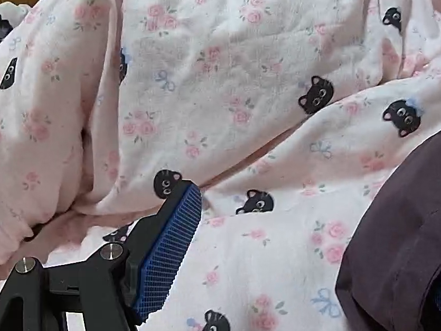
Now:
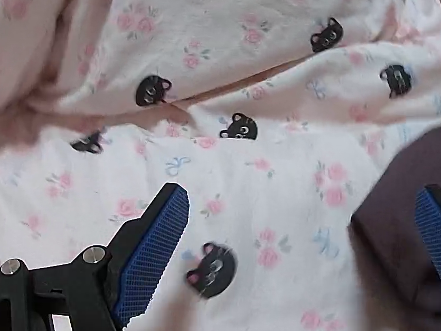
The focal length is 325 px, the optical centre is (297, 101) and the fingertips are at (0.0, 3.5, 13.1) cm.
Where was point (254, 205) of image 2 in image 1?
[250, 273]
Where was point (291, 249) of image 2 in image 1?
[288, 312]
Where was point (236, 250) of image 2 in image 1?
[229, 317]
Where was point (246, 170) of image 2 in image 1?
[242, 241]
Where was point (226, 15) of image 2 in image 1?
[212, 103]
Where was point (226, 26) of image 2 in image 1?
[215, 113]
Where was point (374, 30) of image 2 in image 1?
[374, 73]
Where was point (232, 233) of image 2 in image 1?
[227, 301]
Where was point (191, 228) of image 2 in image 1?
[195, 296]
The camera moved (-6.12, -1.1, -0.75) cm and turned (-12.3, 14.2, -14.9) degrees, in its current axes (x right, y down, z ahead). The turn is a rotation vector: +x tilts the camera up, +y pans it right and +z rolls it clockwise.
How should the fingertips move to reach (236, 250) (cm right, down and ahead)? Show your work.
Match in image 1: (229, 317)
Lens distortion: too large to triangulate
Depth ≈ 15.0 cm
Right of the camera ≈ -3.1 cm
Down from the camera ≈ 7.6 cm
Offset = (right, down, depth) - fingertips = (-3.1, 7.6, 15.0) - (0.0, 3.5, 13.1) = (-3.1, 4.1, 1.9) cm
Is that point where the fingertips would close? no
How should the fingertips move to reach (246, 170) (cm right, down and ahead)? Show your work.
Match in image 1: (242, 241)
Lens distortion: large, but it mostly cancels out here
With the camera's turn undone = (242, 241) rotated by (12.3, -14.2, 14.9) degrees = (134, 144)
Shift in x = 134 - 246 = -112 px
Pixels from centre = 134 - 297 = -163 px
Depth = (focal length · move right - pixels from centre · move ahead) / shift = (325 · (-6.12) - (-163) · (-0.75)) / (-112) = (-1989 - 122.25) / (-112) = -2111.25 / (-112) = 18.9 cm
Right of the camera = (x - centre x) · depth / focal length = (246 - 297) · 18.9 / 325 = -3.0 cm
Down from the camera = (y - centre y) · depth / focal length = (170 - 101) · 18.9 / 325 = 4.0 cm
Offset = (right, down, depth) - fingertips = (-3.0, 4.0, 18.9) - (0.0, 3.5, 13.1) = (-3.0, 0.5, 5.8) cm
Is that point where the fingertips would close? no
